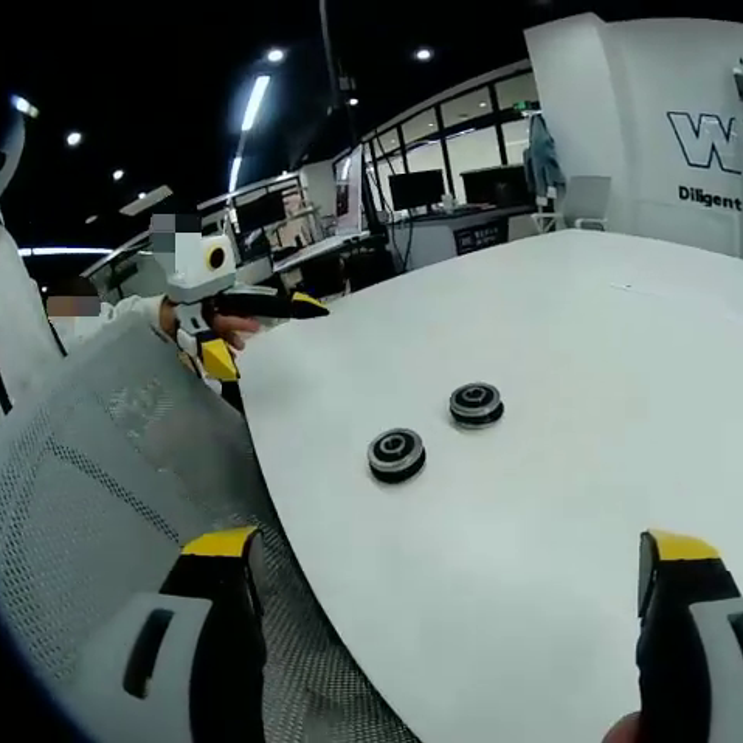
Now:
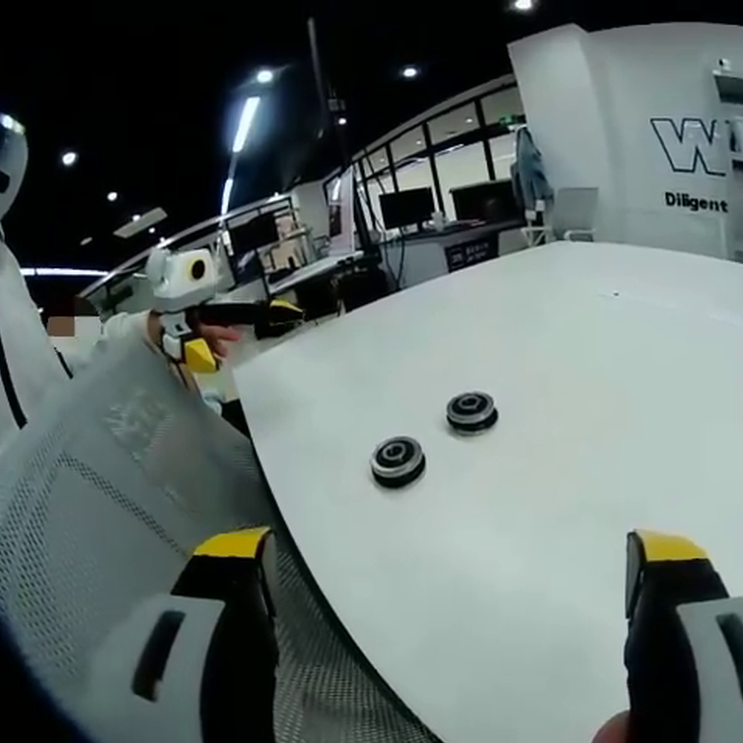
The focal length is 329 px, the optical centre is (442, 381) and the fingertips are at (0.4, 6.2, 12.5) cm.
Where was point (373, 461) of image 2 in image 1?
[370, 454]
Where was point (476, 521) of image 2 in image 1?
[478, 522]
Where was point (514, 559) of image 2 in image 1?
[517, 562]
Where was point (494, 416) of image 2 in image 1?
[499, 409]
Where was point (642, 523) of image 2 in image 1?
[654, 523]
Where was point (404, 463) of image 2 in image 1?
[403, 456]
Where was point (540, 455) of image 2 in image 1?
[546, 452]
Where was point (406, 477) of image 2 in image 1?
[405, 471]
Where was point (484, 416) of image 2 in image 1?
[490, 409]
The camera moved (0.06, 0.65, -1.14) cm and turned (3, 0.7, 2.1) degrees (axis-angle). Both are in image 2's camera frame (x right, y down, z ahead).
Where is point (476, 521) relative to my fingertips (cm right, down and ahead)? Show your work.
Same point in image 1: (478, 522)
Lens distortion: small
Corrected for the turn = (478, 522) rotated by (-3, -0.7, -2.1) degrees = (480, 541)
Disparity in y = 541 − 521 = 20 px
Pixels from centre = 541 − 381 = 160 px
Depth = (focal length × move down − pixels from centre × move ahead) / disparity = (329 × 0.65 − 160 × (-1.14)) / 20 = (213.85 − (-182.4)) / 20 = 396.25 / 20 = 19.8 cm
Right of the camera ≈ 2.2 cm
Down from the camera ≈ 9.1 cm
Offset = (right, down, depth) − fingertips = (2.2, 9.1, 19.8) − (0.4, 6.2, 12.5) = (1.8, 2.9, 7.3) cm
Would closing now pinch that exact spot? no
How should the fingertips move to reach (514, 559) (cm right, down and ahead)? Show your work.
Same point in image 1: (517, 562)
Lens distortion: too large to triangulate
Depth by eye ≈ 16.9 cm
Right of the camera ≈ 4.2 cm
Down from the camera ≈ 10.4 cm
Offset = (right, down, depth) − fingertips = (4.2, 10.4, 16.9) − (0.4, 6.2, 12.5) = (3.8, 4.2, 4.4) cm
Would closing now pinch that exact spot? no
